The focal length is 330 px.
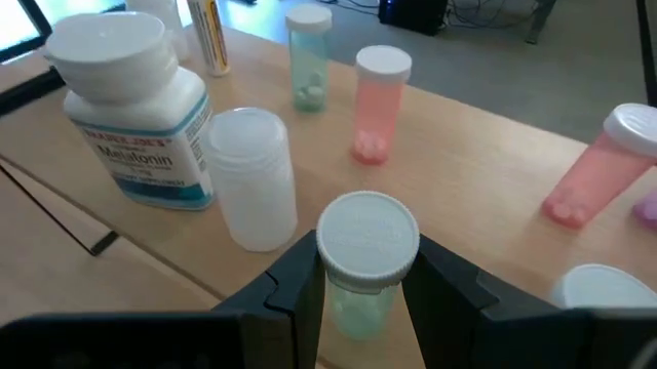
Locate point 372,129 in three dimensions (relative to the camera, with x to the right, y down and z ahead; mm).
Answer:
(20, -31, 184)

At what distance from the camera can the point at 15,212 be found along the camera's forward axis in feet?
1.129

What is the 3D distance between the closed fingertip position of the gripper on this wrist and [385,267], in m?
0.029

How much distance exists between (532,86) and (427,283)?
2438 millimetres

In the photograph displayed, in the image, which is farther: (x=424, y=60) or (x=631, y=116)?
(x=424, y=60)

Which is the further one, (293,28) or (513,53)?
(513,53)

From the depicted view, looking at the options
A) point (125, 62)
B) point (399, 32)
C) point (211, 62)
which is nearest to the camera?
point (125, 62)

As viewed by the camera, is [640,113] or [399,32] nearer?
[640,113]

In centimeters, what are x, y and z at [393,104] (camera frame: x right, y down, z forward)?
(3.0, -4.1, 16.9)

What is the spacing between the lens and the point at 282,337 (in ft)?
0.169

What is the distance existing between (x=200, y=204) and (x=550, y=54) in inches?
113.08

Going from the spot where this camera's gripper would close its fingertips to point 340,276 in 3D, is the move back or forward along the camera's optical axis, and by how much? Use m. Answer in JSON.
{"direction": "back", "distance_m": 0.027}

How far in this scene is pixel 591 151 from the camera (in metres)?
0.151

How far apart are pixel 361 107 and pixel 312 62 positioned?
0.169 feet

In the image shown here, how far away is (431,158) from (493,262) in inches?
2.92

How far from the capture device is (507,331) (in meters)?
0.051

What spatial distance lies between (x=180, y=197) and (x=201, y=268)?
3.7cm

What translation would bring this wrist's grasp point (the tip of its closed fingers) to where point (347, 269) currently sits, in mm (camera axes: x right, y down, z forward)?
(-8, 2, -29)

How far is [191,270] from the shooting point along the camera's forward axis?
15.1 cm

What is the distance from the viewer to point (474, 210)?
18.0 centimetres

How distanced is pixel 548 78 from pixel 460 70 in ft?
1.886

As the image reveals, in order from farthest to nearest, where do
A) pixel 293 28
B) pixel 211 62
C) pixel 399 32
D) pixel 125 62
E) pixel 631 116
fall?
1. pixel 399 32
2. pixel 211 62
3. pixel 293 28
4. pixel 631 116
5. pixel 125 62

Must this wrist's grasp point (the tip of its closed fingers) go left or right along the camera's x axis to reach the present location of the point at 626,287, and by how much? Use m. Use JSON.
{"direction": "right", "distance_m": 0.065}

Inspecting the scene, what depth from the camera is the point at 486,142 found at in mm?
217

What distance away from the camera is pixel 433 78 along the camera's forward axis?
210.3 cm

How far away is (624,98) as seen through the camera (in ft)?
6.633

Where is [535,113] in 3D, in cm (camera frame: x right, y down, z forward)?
(115.5, -41.6, 190.9)
